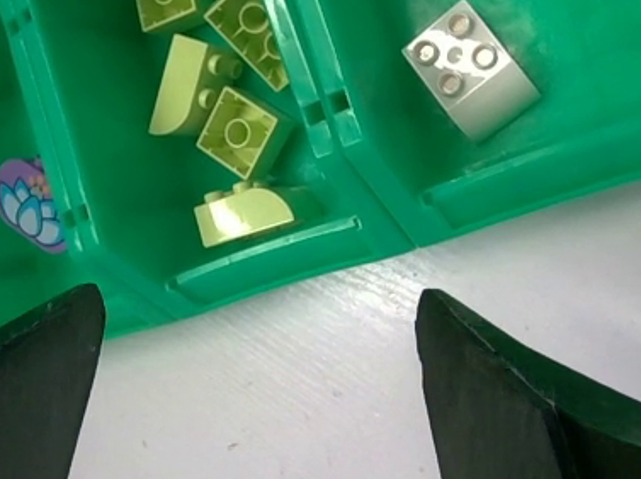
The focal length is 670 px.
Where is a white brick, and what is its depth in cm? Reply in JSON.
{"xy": [471, 70], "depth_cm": 25.9}
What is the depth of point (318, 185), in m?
0.311
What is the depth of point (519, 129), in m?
0.270
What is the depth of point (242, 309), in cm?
34.0
